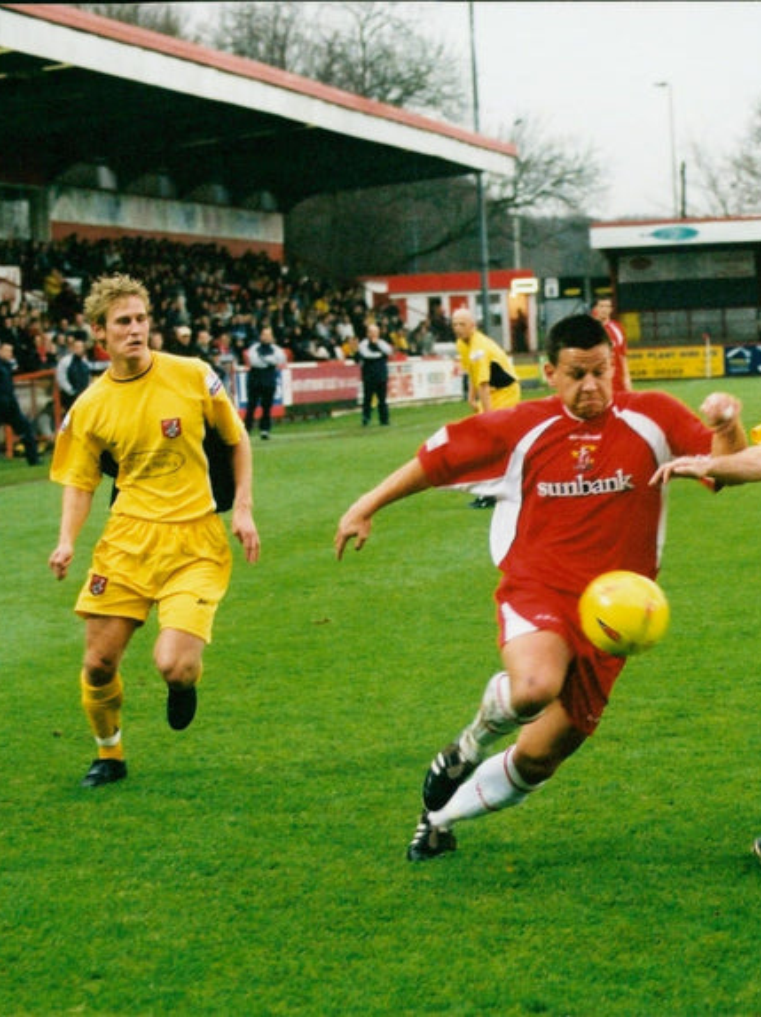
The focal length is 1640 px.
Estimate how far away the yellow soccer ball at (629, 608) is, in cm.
548.4
